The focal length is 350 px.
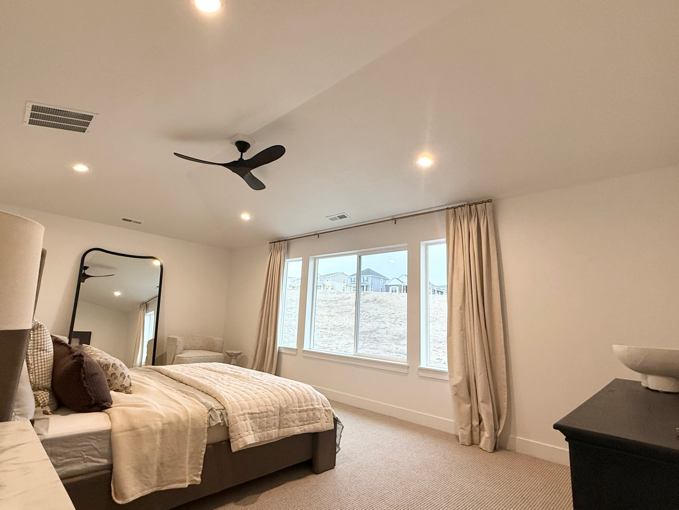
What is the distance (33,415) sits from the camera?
1.66 metres

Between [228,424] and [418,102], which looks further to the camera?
[418,102]

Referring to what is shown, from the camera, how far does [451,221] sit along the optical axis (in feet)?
13.0

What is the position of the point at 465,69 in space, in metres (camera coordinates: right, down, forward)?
(0.84, -1.24, 2.43)

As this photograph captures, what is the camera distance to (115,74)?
237 centimetres

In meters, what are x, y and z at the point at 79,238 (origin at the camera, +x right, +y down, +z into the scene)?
(-3.91, -0.24, 5.03)

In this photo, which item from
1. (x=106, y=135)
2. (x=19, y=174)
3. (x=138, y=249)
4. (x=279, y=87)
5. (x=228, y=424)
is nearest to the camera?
(x=228, y=424)

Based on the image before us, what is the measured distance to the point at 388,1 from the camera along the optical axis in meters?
1.90

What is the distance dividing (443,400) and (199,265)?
4745 millimetres

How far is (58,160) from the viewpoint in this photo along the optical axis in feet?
11.6

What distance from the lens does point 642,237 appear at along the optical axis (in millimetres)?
2974

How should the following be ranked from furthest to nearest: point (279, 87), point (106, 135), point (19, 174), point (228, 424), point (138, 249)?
point (138, 249)
point (19, 174)
point (106, 135)
point (279, 87)
point (228, 424)

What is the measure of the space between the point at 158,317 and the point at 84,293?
115 cm

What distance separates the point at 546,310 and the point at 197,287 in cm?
543

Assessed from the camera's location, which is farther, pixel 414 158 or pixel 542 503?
pixel 414 158

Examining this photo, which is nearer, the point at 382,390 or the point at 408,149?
the point at 408,149

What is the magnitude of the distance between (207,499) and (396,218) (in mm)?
3516

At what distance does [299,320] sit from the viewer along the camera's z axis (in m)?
5.60

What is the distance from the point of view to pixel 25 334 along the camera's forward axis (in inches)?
56.8

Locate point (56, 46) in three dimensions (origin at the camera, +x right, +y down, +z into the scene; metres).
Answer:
(-1.78, -1.30, 2.09)

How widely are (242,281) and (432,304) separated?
376cm

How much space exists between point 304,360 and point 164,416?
11.6 feet

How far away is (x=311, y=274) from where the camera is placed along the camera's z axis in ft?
18.6
